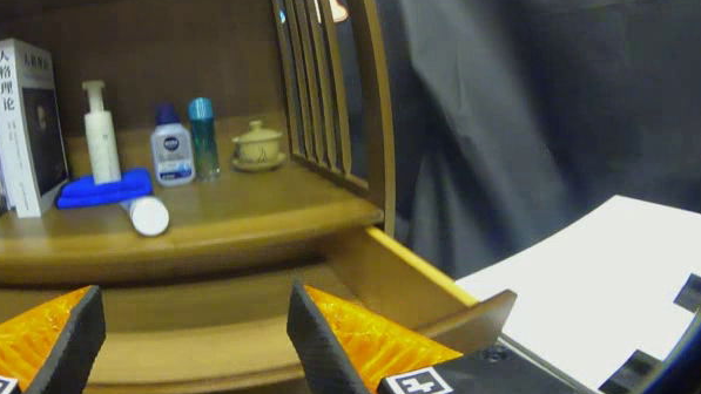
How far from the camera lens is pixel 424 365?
100mm

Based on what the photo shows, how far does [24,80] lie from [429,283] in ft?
1.734

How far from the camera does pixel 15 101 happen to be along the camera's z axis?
1.039 ft

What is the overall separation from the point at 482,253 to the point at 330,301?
1.046m

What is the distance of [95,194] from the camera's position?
1.380 feet

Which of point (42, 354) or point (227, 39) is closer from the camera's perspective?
point (42, 354)

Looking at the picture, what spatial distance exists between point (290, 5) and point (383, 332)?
552 mm

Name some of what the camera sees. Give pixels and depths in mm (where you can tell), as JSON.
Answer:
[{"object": "small clear bottle", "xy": [206, 147]}, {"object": "countertop", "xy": [251, 219], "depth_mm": 387}, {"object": "white pump bottle", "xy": [100, 134], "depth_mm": 455}, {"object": "small lidded pot", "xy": [257, 147], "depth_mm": 567}, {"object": "blue folded cloth", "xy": [105, 188], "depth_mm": 428}, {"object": "white cylinder", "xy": [148, 216], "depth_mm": 322}]

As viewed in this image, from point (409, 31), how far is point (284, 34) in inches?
22.45

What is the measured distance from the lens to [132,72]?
0.530 meters

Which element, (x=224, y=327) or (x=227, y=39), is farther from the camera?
(x=227, y=39)

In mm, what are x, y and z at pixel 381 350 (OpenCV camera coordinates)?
(13, 53, 109)

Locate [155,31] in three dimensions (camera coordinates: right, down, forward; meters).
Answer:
(-0.313, -0.323, 0.528)

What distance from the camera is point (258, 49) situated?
61.3 centimetres

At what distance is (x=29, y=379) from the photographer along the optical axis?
0.202ft

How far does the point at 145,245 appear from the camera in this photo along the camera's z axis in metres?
0.314

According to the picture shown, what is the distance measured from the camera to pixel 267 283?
0.487 metres

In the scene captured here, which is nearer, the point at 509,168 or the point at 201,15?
the point at 201,15
